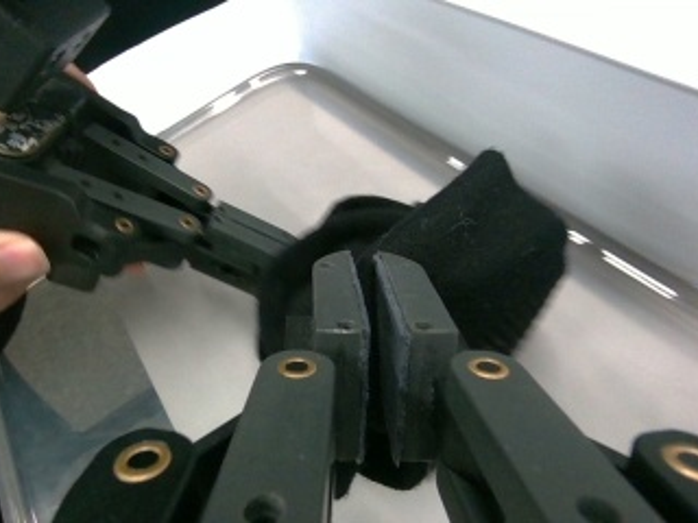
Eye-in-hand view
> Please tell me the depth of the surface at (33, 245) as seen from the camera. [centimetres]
Approximately 13.2 centimetres
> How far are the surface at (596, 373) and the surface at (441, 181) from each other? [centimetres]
Approximately 10.6 centimetres
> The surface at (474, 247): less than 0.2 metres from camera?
Yes
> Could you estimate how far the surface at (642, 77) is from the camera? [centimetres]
Approximately 13.8 centimetres
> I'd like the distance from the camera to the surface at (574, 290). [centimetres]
Approximately 18.2 centimetres
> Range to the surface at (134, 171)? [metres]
Approximately 0.168 metres
